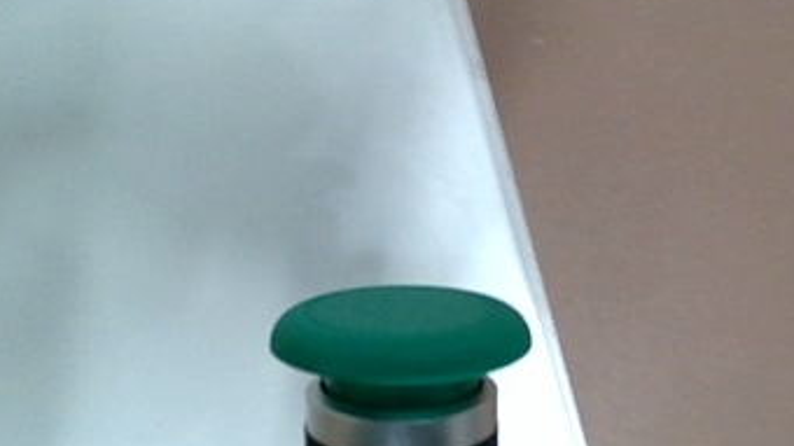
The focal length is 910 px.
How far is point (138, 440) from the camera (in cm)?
25.9
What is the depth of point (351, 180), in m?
0.263
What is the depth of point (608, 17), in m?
0.334
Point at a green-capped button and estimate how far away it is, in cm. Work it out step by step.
Pixel: (391, 349)
Edges: (272, 350), (528, 350)
Span in pixels = 528 - 272 = 256 px
Real span ~ 4.1 cm
Distance = focal length * real span / span in pixels = 910 * 4.1 / 256 = 14.6 cm
